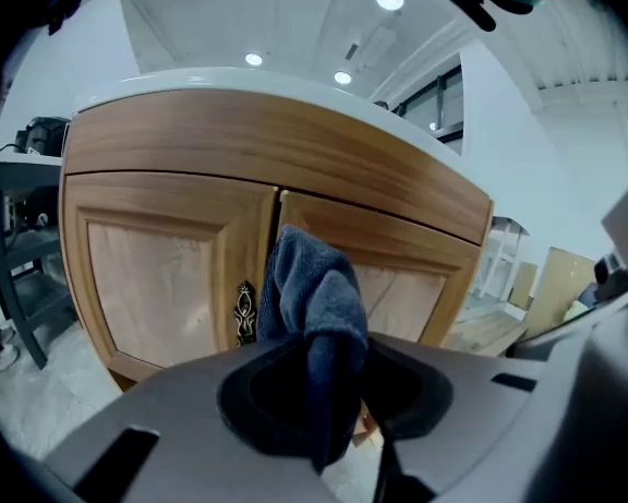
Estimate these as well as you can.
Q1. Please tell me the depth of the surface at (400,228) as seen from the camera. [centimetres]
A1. 14.3

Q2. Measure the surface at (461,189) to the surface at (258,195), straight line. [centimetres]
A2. 22.0

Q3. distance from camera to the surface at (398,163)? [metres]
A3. 0.128

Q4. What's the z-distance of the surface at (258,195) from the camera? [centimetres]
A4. 11.8

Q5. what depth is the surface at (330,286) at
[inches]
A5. 3.3

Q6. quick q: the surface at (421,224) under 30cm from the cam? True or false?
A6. True.

